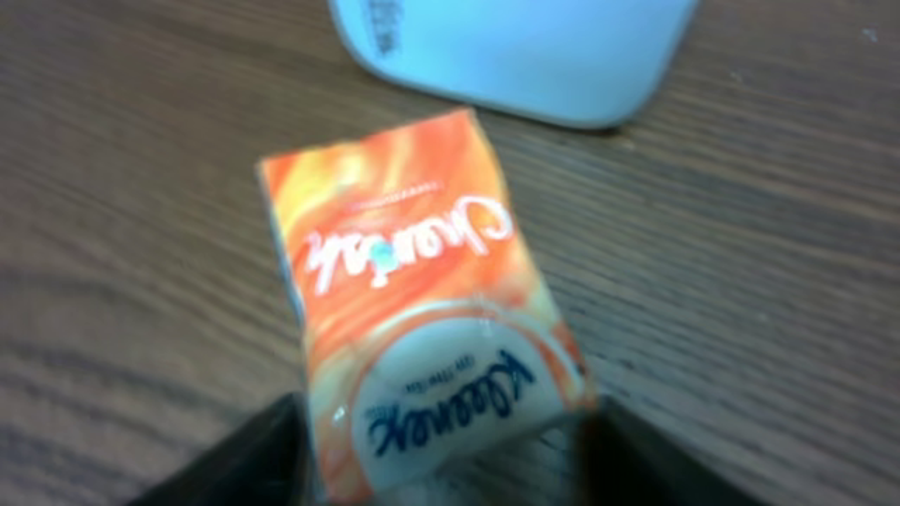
* **Wrist camera up/down from the tool axis toward the orange Kleenex tissue pack @ 445,364:** up
